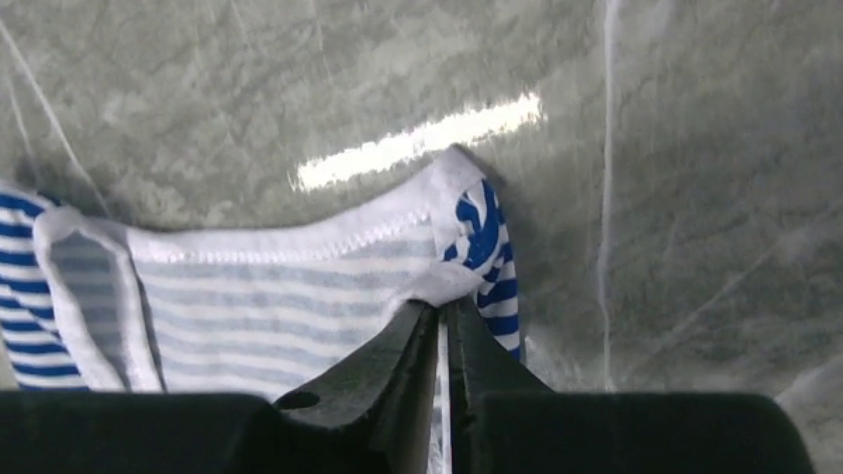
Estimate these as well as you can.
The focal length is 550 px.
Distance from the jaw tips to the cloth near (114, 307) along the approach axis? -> 2.0 centimeters.
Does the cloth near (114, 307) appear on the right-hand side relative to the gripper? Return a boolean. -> False
